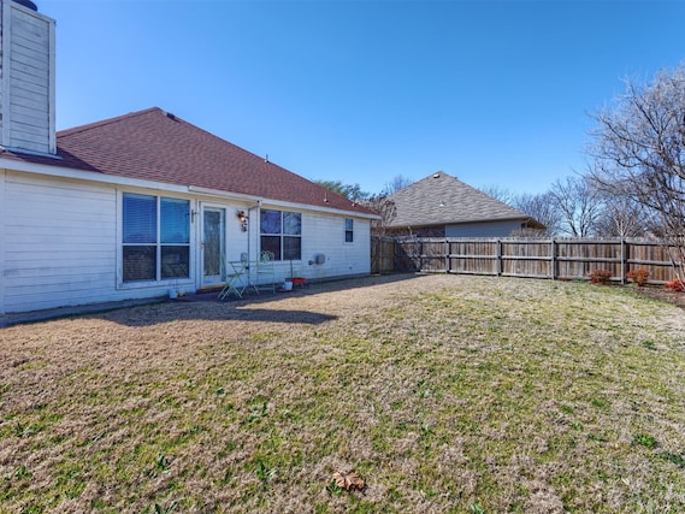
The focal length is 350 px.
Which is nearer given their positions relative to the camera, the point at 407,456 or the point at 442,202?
the point at 407,456

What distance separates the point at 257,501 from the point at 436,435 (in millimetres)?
1318

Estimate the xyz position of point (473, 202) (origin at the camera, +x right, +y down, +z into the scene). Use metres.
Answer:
(6.80, -2.81, 18.04)

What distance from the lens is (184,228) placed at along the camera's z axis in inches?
306

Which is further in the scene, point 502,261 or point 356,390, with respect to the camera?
point 502,261

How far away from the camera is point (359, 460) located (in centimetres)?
233

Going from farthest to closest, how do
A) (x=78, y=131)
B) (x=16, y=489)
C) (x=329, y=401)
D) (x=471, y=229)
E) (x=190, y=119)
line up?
(x=471, y=229) > (x=190, y=119) > (x=78, y=131) > (x=329, y=401) > (x=16, y=489)

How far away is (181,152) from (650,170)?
40.3ft

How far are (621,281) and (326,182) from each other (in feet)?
63.7

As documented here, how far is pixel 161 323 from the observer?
16.4 ft

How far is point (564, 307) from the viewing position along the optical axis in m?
6.77

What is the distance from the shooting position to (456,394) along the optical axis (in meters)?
3.16

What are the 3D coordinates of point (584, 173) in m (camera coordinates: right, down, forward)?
(7.59, -2.61, 10.84)

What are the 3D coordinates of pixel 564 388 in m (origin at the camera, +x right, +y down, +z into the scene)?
(2.13, 1.26, 3.33)

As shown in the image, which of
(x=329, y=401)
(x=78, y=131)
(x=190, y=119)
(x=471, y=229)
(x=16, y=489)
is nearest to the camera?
(x=16, y=489)

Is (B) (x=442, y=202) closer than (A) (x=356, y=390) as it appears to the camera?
No

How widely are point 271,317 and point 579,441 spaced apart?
409 centimetres

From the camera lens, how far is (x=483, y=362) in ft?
12.5

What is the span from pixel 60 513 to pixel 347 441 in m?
1.64

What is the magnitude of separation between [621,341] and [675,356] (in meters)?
0.58

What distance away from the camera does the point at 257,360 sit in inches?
146

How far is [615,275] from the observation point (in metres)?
10.9

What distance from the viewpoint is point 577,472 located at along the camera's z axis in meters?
2.22
